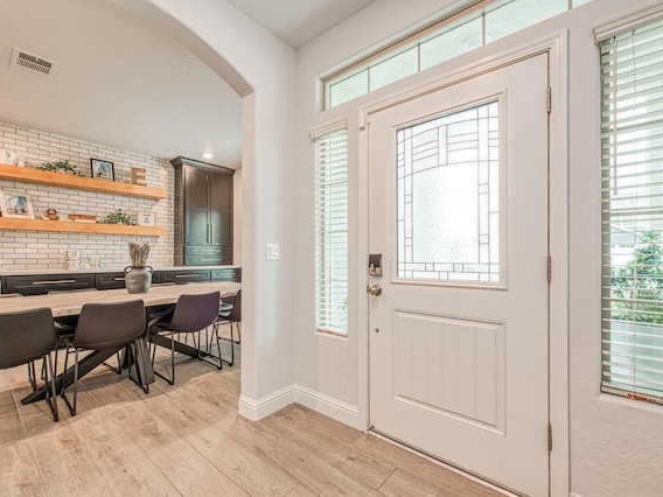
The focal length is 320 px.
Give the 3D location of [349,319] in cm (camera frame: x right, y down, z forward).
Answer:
(12, 47, 212)

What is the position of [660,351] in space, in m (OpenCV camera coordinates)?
(1.25, 0.39, 1.23)

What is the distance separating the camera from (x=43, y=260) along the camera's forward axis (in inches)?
166

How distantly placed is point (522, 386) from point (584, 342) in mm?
332

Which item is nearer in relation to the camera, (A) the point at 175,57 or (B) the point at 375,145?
(B) the point at 375,145

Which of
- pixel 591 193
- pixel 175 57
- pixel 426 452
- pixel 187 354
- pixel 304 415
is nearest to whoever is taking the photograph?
pixel 591 193

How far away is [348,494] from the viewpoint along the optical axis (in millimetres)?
1490

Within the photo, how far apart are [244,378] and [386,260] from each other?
1299 millimetres

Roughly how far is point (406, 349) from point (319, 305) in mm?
711

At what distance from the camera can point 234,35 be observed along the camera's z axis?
2.03 meters

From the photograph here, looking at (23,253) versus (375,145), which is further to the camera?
(23,253)

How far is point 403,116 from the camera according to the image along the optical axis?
6.14ft

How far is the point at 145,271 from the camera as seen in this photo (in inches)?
113

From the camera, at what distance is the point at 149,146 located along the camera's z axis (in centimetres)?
483

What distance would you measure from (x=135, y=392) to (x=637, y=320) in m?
3.18

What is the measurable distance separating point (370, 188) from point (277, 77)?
1118 millimetres

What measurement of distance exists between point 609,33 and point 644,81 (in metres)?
0.23

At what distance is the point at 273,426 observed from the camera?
2064mm

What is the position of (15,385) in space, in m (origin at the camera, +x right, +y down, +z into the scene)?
(-2.67, 1.16, 2.69)

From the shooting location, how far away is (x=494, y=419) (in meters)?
1.55

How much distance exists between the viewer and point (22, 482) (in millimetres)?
1546

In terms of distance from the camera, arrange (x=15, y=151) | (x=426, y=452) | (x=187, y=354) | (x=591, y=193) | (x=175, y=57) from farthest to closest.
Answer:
(x=15, y=151) > (x=187, y=354) > (x=175, y=57) > (x=426, y=452) > (x=591, y=193)

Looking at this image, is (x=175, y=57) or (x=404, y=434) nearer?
(x=404, y=434)
